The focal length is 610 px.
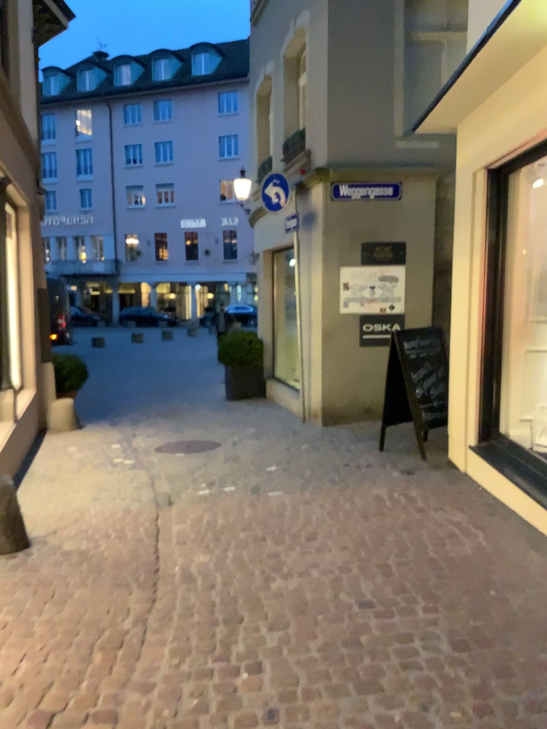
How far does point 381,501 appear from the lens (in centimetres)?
458

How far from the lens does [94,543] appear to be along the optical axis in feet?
12.5

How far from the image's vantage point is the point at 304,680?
2.31 m

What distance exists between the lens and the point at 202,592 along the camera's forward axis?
3.13 metres

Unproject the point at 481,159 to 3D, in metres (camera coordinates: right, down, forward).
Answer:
(1.55, -1.47, 4.54)

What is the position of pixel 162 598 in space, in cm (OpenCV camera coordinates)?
(-55, 122, 308)

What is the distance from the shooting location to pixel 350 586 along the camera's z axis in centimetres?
312

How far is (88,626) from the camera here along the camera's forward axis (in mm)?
2773

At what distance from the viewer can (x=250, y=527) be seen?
4121 mm

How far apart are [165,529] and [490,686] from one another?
2.40m

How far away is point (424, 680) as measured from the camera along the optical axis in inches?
89.6

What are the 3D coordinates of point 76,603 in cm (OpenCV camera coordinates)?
(-96, 121, 299)

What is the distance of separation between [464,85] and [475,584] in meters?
3.30

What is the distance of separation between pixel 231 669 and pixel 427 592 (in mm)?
1106

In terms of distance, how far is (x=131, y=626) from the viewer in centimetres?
278
